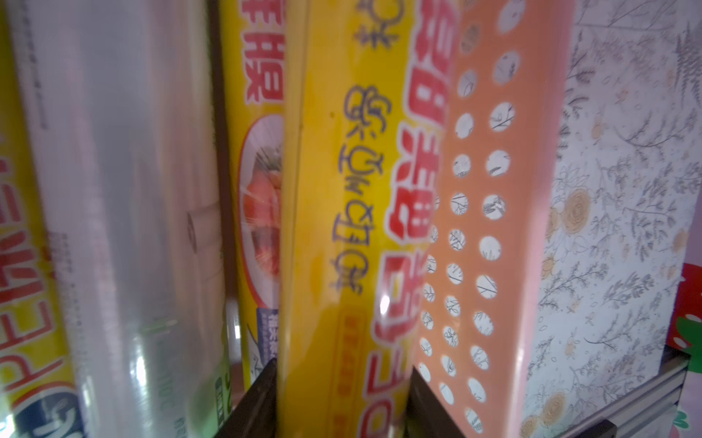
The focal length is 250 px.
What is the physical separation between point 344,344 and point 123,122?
0.081 m

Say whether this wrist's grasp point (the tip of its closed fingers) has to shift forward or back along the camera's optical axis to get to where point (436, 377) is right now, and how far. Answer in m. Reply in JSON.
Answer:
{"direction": "forward", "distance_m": 0.034}

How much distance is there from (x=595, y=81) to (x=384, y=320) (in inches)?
10.63

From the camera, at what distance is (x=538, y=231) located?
87 millimetres

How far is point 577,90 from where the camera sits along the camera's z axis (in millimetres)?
190

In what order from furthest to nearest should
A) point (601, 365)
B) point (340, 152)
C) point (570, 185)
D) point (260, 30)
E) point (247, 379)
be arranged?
point (601, 365), point (570, 185), point (247, 379), point (260, 30), point (340, 152)

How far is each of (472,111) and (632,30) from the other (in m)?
0.239

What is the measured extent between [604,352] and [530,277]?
1.051 ft

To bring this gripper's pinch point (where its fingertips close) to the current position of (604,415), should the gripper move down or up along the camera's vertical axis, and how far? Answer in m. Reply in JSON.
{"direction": "down", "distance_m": 0.168}

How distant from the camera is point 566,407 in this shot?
0.270 meters

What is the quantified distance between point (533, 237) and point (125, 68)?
13.5 centimetres

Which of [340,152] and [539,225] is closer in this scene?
[340,152]

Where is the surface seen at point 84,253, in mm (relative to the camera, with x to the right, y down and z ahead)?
(-73, 7, 69)

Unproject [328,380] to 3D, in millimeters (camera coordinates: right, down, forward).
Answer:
(-3, 35, 59)

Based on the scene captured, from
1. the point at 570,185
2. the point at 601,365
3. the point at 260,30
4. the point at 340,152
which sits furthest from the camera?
the point at 601,365

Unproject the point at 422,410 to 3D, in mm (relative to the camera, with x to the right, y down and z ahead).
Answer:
(22, 47, 67)

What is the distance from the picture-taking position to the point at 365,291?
5.5cm

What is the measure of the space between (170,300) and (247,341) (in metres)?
0.037

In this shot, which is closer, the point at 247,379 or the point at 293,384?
the point at 293,384

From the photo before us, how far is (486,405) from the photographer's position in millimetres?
106

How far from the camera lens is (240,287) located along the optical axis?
0.329 ft

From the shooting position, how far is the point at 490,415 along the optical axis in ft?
0.344

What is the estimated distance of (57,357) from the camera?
3.10 inches

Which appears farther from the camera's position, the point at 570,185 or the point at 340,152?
the point at 570,185

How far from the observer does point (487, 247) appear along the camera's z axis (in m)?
0.099

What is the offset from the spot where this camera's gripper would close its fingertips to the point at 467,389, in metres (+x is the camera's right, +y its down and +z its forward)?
(0.058, 0.020, 0.018)

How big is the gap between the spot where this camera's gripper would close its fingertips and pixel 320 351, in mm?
44
